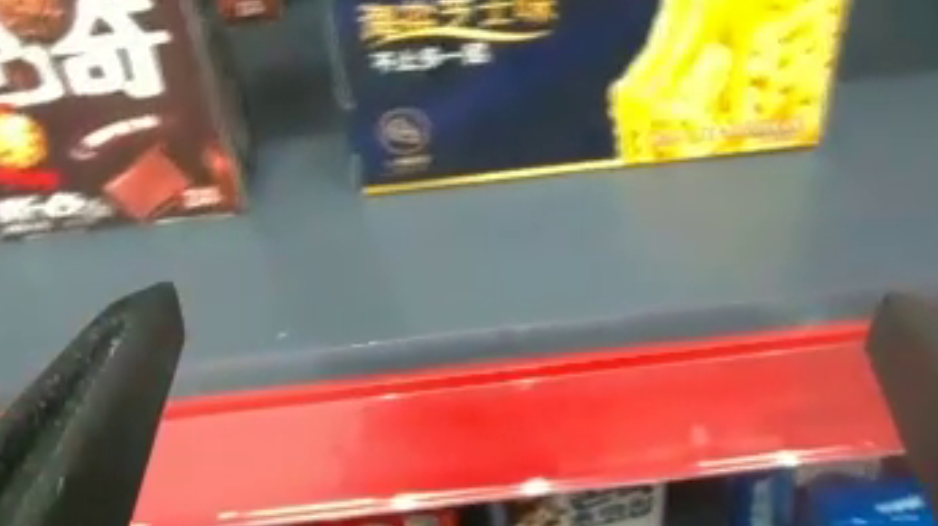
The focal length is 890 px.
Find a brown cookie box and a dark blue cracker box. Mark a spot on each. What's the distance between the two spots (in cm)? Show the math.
Brown cookie box: at (36, 47), depth ≈ 23.4 cm
Dark blue cracker box: at (605, 20), depth ≈ 26.1 cm
Gap across the image ≈ 15.8 cm
Depth gap = 26.1 − 23.4 = 2.7 cm
Total distance = √(gap across the image² + depth gap²) = √(15.8² + 2.7²) = 16.0 cm
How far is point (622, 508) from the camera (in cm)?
53.8
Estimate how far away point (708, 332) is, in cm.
24.5
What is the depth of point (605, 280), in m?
0.26
